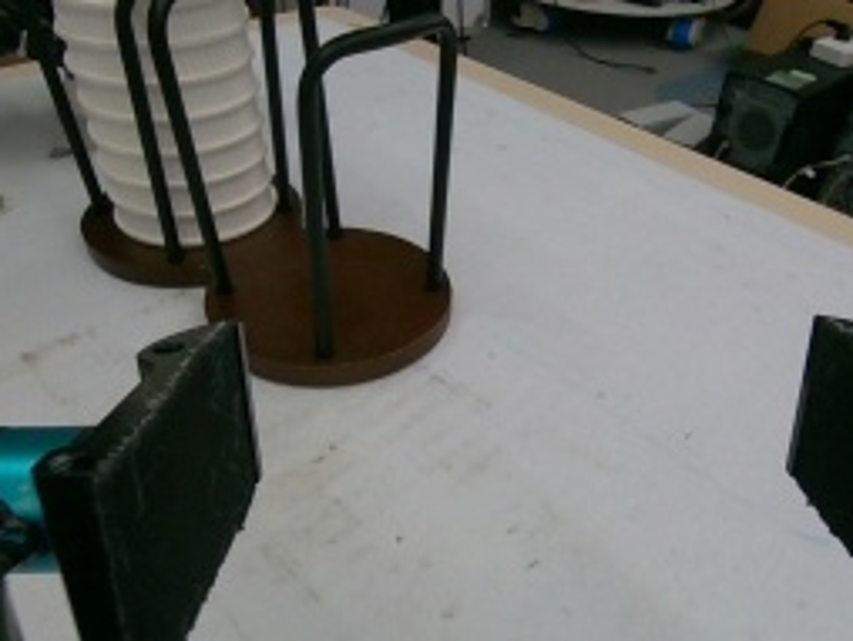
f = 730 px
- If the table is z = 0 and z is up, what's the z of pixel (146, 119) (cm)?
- ~7.7 centimetres
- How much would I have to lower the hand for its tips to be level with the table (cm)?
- ~11.9 centimetres
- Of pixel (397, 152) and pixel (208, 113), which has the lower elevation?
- Pixel (397, 152)
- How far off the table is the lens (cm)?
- ~20.0 centimetres
